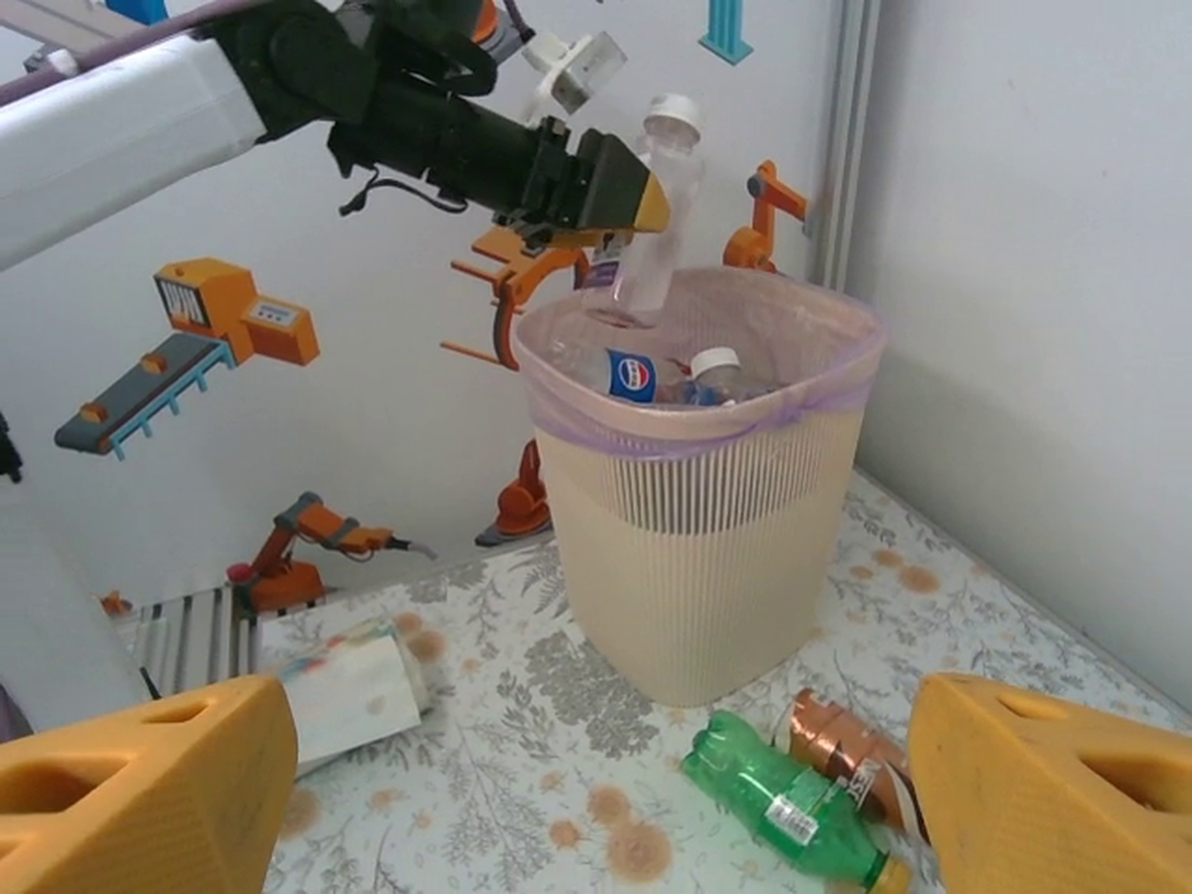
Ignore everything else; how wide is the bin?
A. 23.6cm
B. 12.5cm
A
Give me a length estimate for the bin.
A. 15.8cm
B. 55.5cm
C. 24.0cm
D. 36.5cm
D
